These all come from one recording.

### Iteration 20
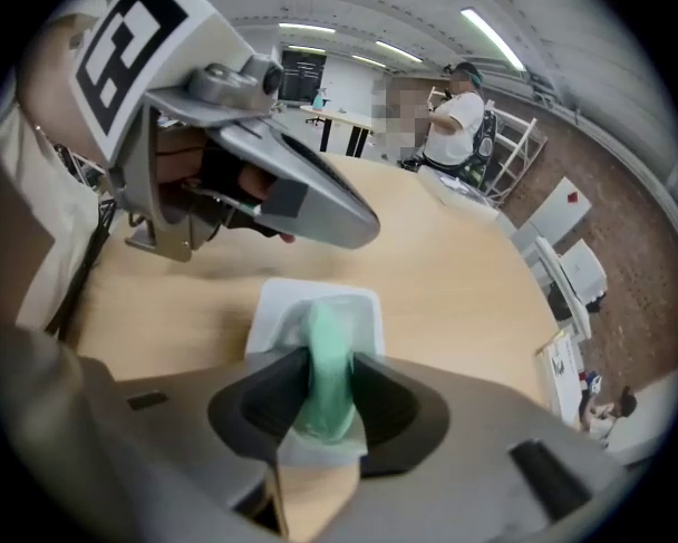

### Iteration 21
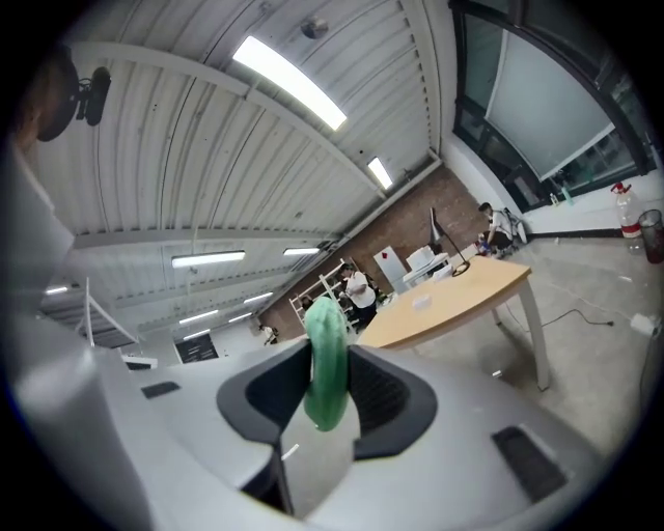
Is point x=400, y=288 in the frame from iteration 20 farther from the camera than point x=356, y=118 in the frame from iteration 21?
No.
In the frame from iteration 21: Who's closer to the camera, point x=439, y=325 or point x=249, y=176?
point x=439, y=325
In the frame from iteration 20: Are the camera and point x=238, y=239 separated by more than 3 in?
Yes.
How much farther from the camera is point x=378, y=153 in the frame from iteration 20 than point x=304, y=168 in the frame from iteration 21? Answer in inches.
38.8
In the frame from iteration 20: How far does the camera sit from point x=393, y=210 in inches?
12.5
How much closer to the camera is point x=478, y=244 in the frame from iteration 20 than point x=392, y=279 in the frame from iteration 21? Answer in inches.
141.4
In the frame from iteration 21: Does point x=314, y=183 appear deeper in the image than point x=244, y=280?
No.
